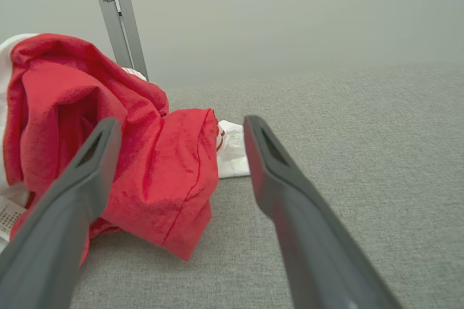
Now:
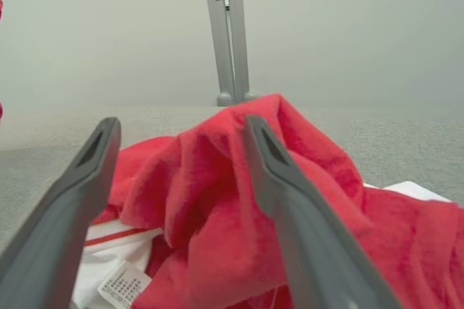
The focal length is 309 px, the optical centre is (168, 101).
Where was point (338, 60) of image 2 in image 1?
[215, 48]
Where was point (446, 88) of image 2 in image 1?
[298, 64]
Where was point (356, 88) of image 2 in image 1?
[232, 71]
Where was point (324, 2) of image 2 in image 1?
[197, 0]
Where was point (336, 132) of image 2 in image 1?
[194, 99]
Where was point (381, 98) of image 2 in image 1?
[253, 77]
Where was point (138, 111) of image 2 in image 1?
hidden
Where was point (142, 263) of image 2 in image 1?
[21, 203]
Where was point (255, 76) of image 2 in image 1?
[151, 68]
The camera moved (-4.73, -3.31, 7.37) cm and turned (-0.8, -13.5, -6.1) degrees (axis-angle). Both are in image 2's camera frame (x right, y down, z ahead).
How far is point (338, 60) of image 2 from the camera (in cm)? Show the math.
Match in image 1: (215, 48)
Lens distortion: small
Corrected for the turn = (215, 48) rotated by (0.8, 13.5, 6.1) degrees = (300, 49)
Parallax in x = 300 − 338 = -38 px
Pixels from centre = 300 − 168 = 132 px
Depth = (focal length × move right − pixels from centre × move ahead) ÷ parallax = (309 × (-4.73) − 132 × 7.37) ÷ (-38) = (-1461.57 − 972.84) ÷ (-38) = -2434.41 ÷ (-38) = 64.1 cm
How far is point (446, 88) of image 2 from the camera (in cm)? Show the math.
Match in image 1: (298, 64)
Lens distortion: too large to triangulate
Depth ≈ 58.4 cm
